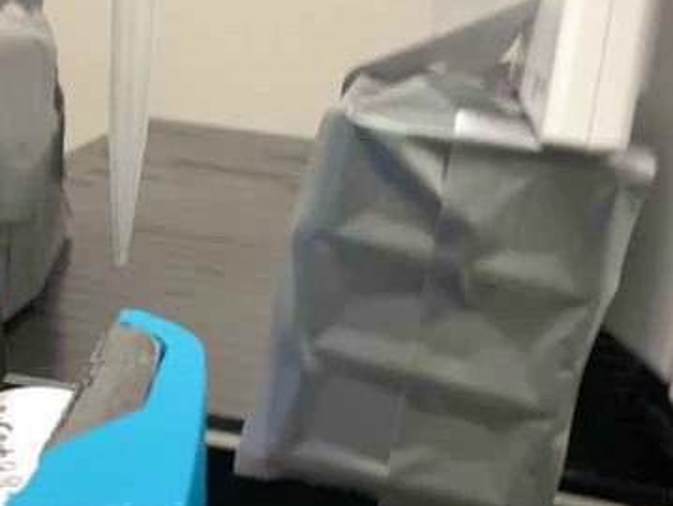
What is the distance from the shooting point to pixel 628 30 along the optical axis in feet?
0.653

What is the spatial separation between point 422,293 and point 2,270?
17.2cm

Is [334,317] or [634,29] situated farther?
[334,317]

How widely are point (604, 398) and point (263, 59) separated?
2.004 feet

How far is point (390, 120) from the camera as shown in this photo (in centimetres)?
21.5

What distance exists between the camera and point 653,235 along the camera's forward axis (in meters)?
0.260

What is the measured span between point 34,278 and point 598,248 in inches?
9.08

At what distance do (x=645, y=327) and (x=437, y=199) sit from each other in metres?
0.088

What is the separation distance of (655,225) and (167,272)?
230 mm

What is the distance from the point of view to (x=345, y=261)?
22.8 cm

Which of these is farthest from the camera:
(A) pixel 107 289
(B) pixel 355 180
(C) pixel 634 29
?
(A) pixel 107 289

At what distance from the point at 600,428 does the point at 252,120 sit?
63.0 centimetres

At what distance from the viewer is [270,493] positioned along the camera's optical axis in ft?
0.955

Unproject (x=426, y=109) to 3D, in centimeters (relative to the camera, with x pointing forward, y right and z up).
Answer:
(21.9, 2.4, 3.8)

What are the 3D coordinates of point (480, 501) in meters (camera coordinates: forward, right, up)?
(0.249, 0.043, -0.075)

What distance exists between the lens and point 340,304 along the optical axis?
233 mm

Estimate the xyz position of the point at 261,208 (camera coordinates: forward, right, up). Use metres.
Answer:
(0.522, -0.048, 0.028)

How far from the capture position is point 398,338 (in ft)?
0.768

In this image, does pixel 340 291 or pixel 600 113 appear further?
pixel 340 291

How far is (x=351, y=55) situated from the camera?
2.733 ft

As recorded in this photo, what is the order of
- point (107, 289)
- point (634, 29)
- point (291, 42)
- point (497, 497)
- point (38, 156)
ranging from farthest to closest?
point (291, 42)
point (107, 289)
point (38, 156)
point (497, 497)
point (634, 29)

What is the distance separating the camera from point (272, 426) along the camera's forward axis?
0.817 ft

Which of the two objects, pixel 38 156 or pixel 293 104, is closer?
pixel 38 156
